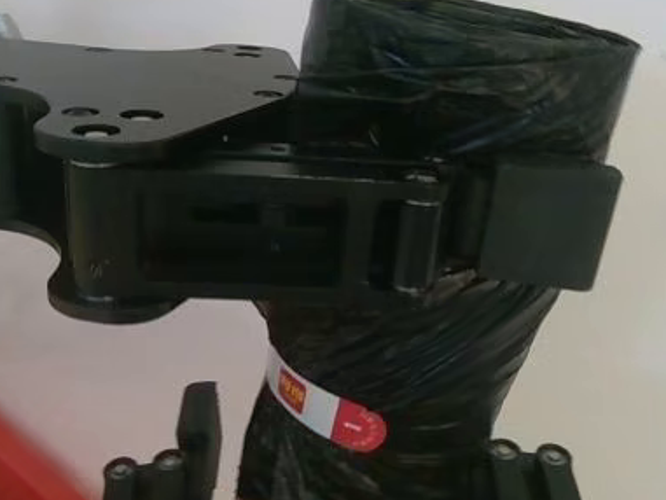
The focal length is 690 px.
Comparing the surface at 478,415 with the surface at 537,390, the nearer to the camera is the surface at 478,415.
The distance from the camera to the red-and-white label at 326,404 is 13.6 centimeters.
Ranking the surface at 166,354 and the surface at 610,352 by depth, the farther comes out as the surface at 166,354.
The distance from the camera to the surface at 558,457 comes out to 14.9 centimeters.
